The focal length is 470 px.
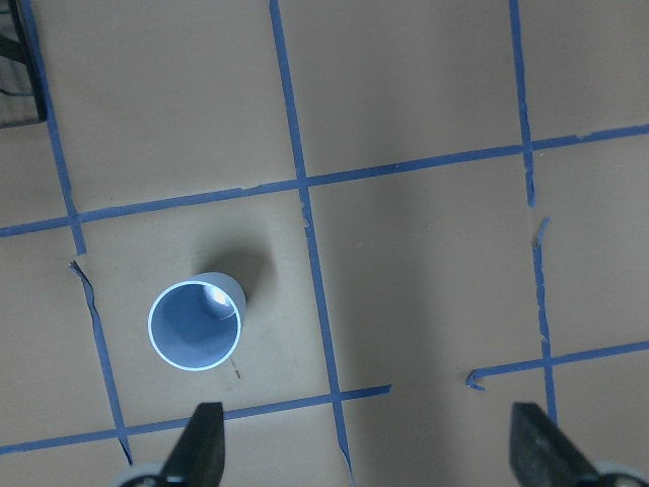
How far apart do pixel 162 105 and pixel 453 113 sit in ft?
0.980

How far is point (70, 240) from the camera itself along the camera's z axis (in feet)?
1.611

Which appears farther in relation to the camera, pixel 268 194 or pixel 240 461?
pixel 240 461

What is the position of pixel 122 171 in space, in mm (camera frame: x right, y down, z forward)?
(-211, -76, 484)

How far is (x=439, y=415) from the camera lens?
1.740ft

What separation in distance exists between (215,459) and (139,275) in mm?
402

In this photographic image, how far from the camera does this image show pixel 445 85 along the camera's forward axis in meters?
0.485

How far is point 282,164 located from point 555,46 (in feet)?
1.008

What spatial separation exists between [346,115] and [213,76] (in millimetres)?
140

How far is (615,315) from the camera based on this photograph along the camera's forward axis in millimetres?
523

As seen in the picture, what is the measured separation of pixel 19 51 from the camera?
0.447 meters

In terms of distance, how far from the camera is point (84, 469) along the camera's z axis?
52.3cm

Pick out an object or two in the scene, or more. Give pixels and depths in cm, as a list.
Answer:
- cup (195, 325): 48.8 cm

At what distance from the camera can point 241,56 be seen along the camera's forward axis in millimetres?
474

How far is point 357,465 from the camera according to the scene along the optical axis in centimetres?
53.4

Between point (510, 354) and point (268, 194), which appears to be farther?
point (510, 354)

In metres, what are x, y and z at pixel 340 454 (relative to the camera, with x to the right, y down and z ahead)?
(0.015, 0.236, 0.532)
